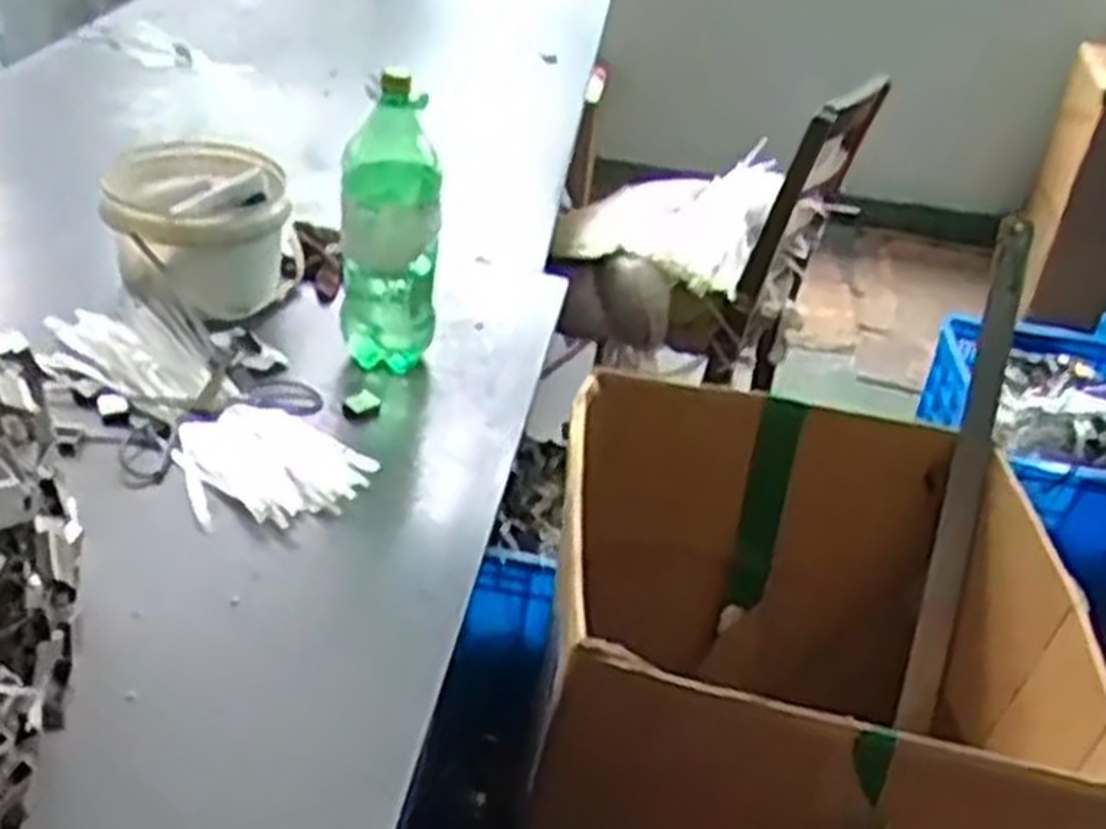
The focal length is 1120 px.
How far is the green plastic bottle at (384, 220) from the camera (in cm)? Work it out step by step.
Opposite edges: (395, 69), (391, 372)
Real size: about 32.2 cm
Apparent size = sqrt((395 - 391)^2 + (372 - 69)^2) = 303 px
Depth = focal length * real size / apparent size = 1120 * 32.2 / 303 = 119.0 cm
